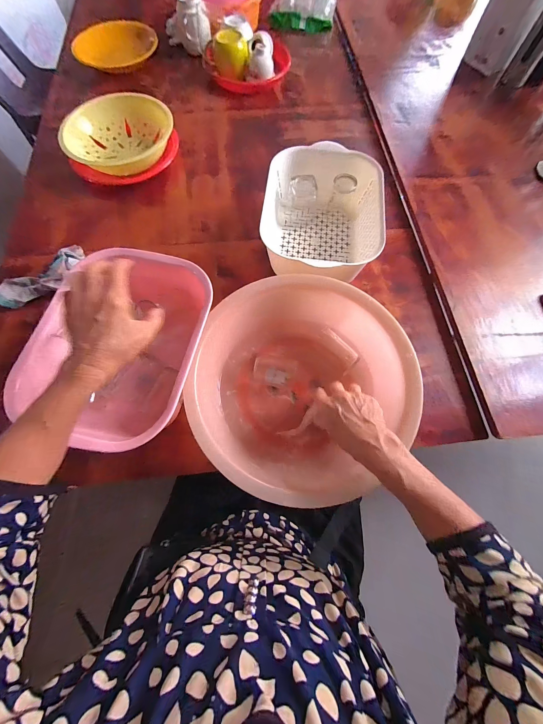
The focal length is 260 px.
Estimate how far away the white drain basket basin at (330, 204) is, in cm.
52.3
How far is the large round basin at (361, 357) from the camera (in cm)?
41.4
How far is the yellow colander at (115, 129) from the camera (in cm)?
63.6
